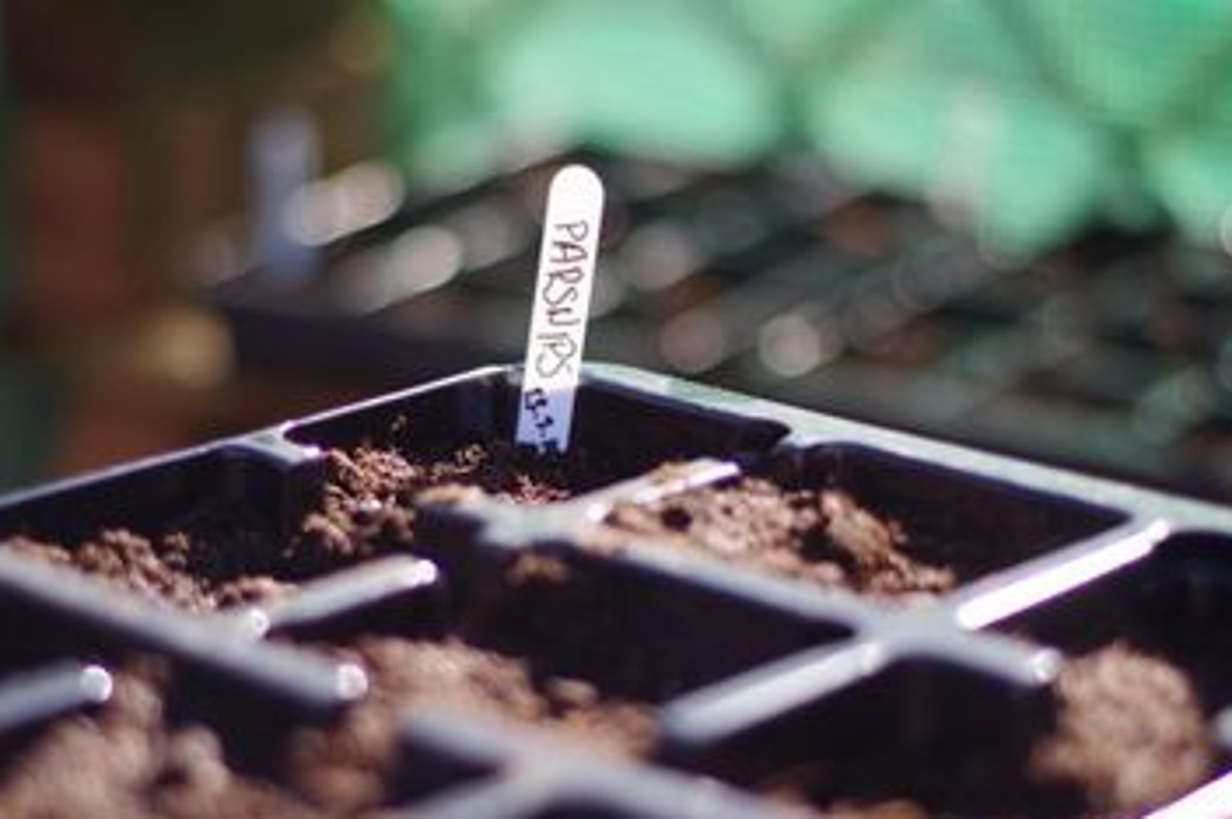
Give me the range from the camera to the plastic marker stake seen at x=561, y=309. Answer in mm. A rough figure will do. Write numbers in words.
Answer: one thousand fifty-five millimetres
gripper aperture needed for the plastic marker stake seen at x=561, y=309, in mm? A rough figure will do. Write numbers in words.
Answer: fifteen millimetres
